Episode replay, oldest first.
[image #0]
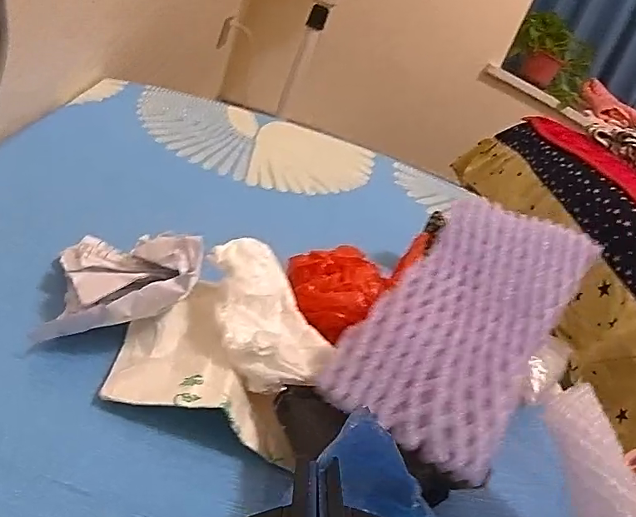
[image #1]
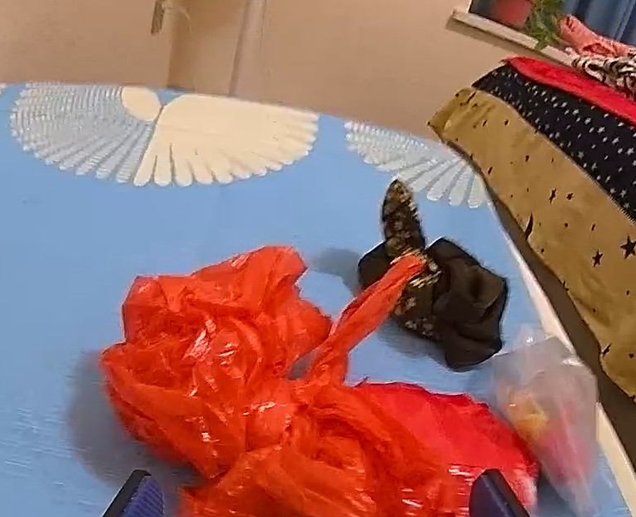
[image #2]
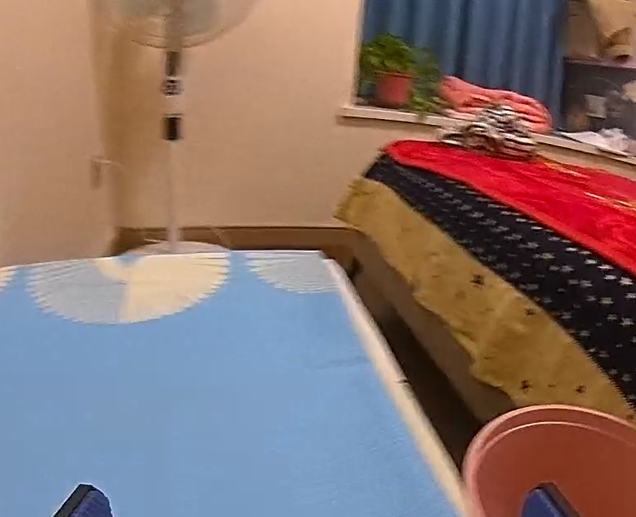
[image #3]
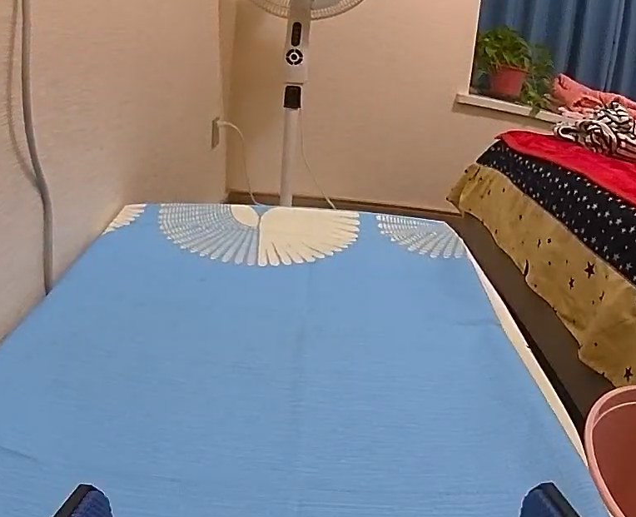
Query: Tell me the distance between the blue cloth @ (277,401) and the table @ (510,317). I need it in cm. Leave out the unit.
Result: 27.2
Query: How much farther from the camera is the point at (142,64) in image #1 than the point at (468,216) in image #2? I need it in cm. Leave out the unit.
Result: 25.2
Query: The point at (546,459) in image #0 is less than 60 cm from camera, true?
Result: Yes
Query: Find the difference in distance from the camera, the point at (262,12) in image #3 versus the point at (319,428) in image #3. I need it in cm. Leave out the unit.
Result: 120.2
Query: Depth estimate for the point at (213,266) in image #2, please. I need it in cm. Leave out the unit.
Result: 66.2
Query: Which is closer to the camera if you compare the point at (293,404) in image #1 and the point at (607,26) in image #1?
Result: point at (293,404) in image #1
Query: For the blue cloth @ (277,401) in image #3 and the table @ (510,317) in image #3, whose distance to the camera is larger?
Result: table
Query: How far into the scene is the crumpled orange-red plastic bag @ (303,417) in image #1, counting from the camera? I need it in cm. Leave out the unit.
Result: 13.7
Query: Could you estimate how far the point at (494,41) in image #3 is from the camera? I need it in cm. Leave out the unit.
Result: 177.6
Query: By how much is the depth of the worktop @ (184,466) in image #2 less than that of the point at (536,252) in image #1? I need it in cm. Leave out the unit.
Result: 35.6
